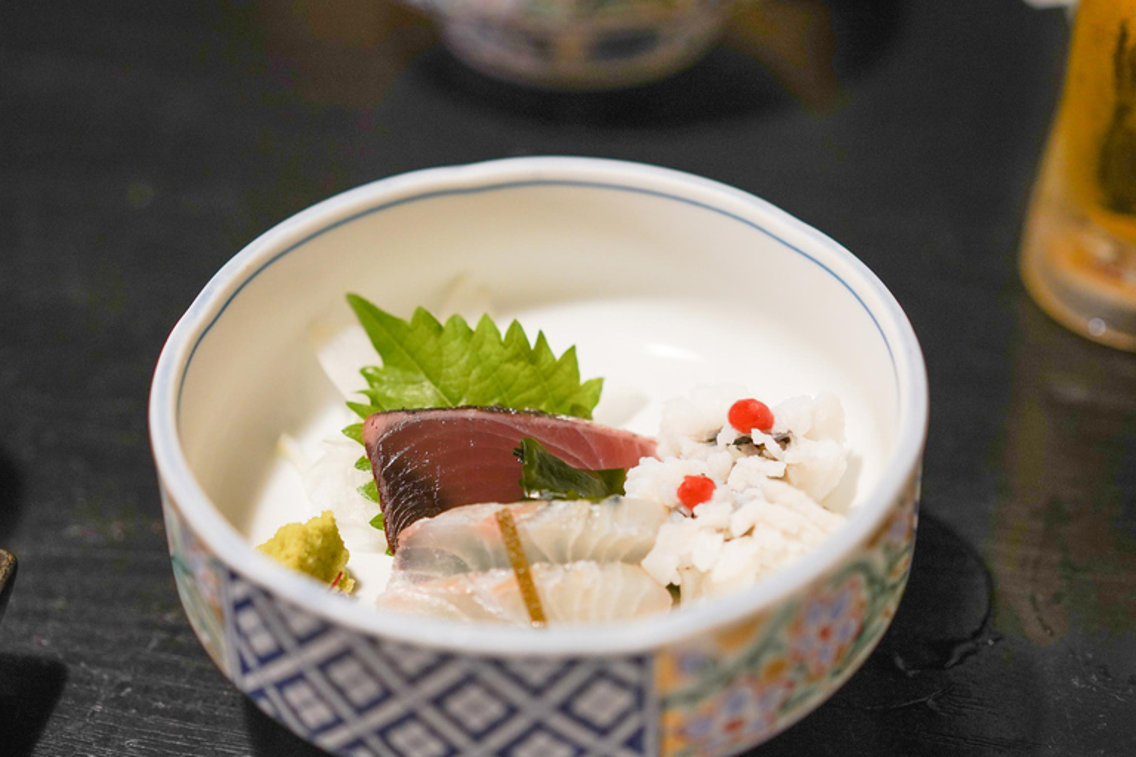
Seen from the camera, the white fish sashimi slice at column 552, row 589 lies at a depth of 27.9cm.
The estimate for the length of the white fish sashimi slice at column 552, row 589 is 5.0cm.
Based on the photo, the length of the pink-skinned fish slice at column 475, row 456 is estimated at 5.5cm.
